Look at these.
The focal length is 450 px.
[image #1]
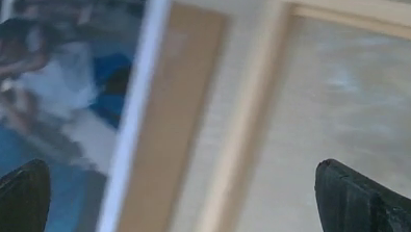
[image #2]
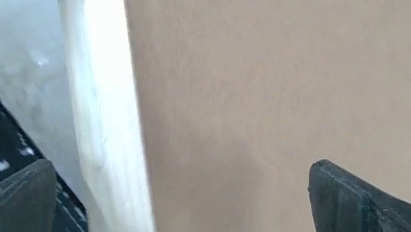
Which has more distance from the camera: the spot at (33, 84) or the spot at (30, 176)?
the spot at (33, 84)
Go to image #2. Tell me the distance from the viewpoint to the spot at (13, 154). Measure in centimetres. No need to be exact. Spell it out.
forty-one centimetres
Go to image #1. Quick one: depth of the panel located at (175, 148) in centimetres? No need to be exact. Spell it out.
thirty-eight centimetres
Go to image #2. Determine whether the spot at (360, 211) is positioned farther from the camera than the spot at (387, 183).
no
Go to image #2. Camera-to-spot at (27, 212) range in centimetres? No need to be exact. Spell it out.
twelve centimetres
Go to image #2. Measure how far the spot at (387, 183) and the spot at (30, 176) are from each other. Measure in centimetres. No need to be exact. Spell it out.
twenty-four centimetres
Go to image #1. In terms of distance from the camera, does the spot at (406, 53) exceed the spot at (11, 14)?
no
